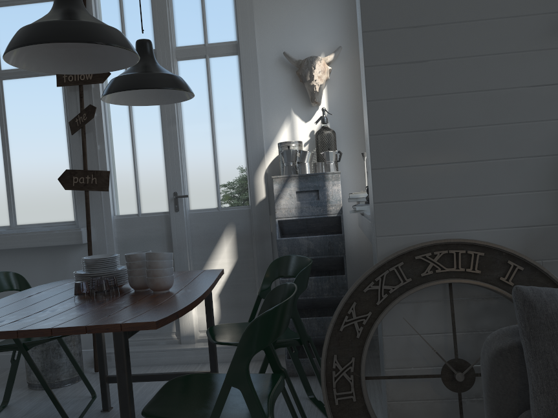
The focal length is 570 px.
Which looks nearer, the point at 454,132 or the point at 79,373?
the point at 454,132

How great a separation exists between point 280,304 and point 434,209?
87cm

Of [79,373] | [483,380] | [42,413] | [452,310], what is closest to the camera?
[483,380]

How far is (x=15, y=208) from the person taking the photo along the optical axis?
5203 mm

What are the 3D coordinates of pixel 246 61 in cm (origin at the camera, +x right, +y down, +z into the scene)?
(-28, -125, 489)

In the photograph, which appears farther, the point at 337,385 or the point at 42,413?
the point at 42,413

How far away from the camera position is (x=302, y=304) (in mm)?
4388

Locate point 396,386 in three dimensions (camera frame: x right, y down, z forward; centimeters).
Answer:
(52, 79, 253)

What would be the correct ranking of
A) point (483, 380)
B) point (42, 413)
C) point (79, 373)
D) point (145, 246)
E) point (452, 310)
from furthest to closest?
point (145, 246)
point (79, 373)
point (42, 413)
point (452, 310)
point (483, 380)

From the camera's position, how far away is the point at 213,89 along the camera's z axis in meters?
5.00

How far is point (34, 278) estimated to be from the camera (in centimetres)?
514

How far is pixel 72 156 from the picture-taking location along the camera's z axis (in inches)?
199

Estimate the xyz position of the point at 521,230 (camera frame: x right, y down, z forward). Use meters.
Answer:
(1.04, 0.09, 2.46)

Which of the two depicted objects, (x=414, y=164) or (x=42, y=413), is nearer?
(x=414, y=164)

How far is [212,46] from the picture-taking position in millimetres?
4972

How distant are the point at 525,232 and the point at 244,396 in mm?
1382

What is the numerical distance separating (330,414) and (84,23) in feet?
6.84

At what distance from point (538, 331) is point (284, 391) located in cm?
118

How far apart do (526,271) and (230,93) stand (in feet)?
10.6

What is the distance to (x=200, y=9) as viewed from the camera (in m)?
4.99

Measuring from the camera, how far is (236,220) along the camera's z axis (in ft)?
16.4

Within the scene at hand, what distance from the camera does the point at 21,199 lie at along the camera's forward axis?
5.19 meters

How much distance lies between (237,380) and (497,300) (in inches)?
47.6
